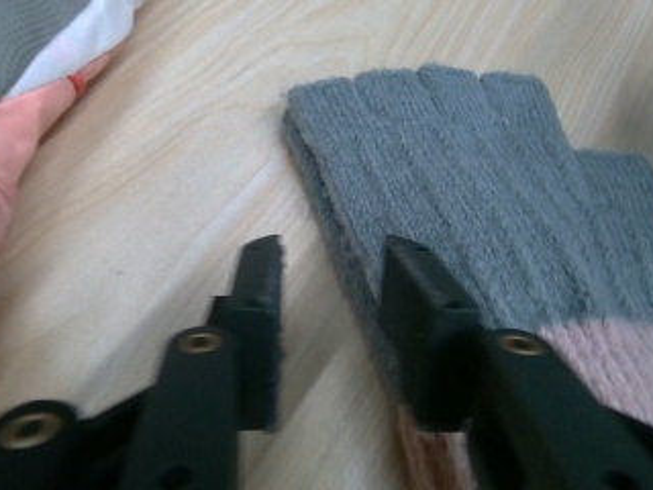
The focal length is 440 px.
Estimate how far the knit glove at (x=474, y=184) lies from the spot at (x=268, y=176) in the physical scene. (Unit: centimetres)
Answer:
Approx. 6.5 centimetres.
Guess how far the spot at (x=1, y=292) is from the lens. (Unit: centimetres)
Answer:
Approx. 11.4 centimetres.
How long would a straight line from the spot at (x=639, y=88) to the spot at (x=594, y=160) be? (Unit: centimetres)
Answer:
Approx. 7.6 centimetres.
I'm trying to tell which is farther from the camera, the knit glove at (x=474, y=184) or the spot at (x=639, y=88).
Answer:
The spot at (x=639, y=88).
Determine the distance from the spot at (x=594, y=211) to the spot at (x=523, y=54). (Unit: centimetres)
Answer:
Approx. 9.4 centimetres.
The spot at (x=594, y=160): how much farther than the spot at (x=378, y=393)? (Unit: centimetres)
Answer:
Approx. 3.3 centimetres.
